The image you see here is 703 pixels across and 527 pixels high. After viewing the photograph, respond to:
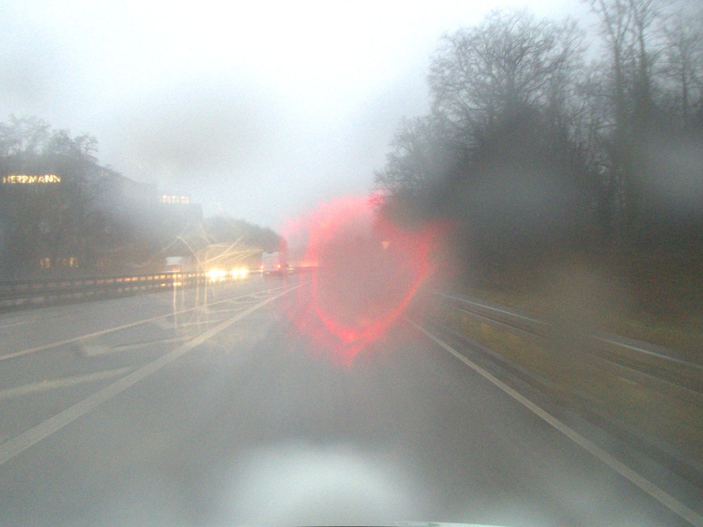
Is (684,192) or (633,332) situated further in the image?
(684,192)

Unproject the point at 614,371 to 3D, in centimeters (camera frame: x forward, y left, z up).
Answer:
(724, -267, -105)

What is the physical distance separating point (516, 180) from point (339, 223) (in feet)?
49.8

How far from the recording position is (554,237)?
31.2 metres

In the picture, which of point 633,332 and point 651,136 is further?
point 651,136

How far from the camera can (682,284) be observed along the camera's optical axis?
19.4 metres

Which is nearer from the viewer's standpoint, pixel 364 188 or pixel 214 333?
pixel 214 333

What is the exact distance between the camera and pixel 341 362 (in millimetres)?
11038

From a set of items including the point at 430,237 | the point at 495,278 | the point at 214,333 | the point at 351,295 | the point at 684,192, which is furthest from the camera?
the point at 430,237

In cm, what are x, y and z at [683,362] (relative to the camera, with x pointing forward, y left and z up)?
(592, -276, -79)

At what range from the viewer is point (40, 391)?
8896mm

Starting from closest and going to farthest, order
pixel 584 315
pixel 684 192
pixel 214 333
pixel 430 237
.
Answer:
pixel 214 333
pixel 684 192
pixel 584 315
pixel 430 237

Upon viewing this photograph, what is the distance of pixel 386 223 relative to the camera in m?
48.3

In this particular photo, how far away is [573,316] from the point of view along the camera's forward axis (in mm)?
20424

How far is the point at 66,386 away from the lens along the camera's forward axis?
9126 millimetres

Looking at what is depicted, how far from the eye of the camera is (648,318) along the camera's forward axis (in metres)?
19.8

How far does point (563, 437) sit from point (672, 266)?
52.2ft

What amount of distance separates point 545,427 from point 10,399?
6.10 m

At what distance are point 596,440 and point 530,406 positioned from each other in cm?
168

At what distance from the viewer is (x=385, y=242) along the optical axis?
48239 millimetres

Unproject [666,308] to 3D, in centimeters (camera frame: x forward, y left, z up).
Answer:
(1888, -837, -114)

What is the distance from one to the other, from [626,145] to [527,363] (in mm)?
37509

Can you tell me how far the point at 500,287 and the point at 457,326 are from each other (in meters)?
16.4
